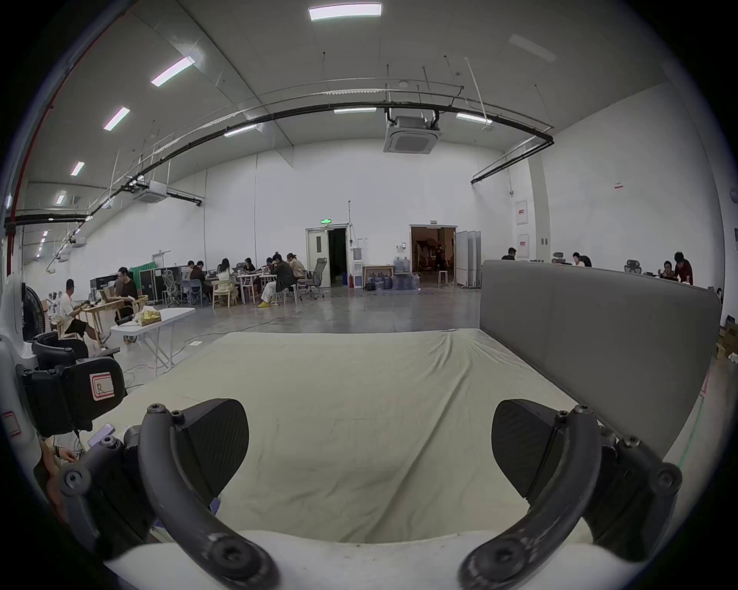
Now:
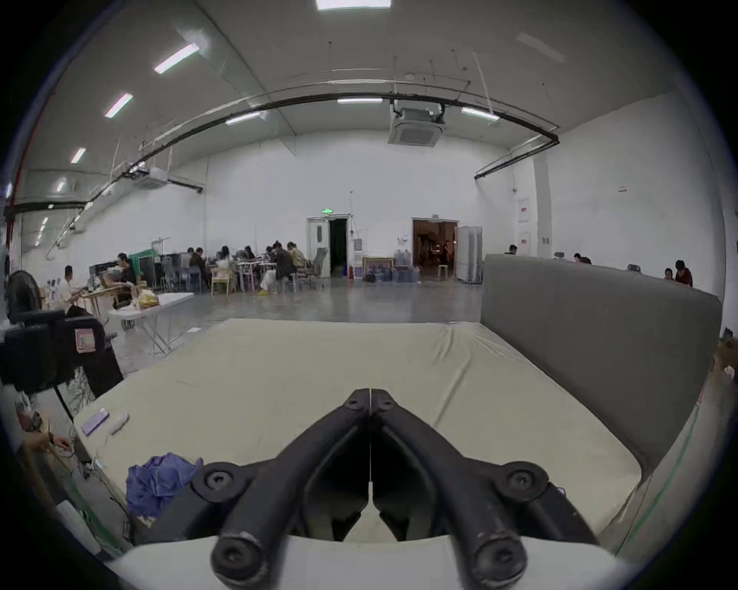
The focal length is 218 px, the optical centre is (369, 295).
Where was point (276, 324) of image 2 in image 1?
[277, 336]
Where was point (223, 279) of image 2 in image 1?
[224, 291]
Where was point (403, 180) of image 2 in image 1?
[400, 188]
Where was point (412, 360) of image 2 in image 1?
[411, 369]
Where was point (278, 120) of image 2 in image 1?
[275, 131]
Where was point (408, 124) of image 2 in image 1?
[403, 132]
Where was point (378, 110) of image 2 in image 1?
[372, 119]
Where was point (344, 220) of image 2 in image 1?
[343, 230]
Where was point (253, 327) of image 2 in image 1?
[254, 340]
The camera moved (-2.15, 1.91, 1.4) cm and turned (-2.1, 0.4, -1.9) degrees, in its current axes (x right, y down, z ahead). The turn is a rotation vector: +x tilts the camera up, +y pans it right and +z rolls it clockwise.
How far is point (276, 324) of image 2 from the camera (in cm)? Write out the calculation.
Match in image 1: (277, 336)
Lens distortion: small
With the camera's turn undone = (277, 336) rotated by (2.1, -0.4, 1.9) degrees = (275, 325)
Parallax in x = 275 − 276 = -1 px, too small to triangulate
Estimated depth ≈ 147.2 cm
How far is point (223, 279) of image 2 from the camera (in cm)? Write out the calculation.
Match in image 1: (224, 291)
Lens distortion: too large to triangulate
Estimated depth ≈ 471.6 cm
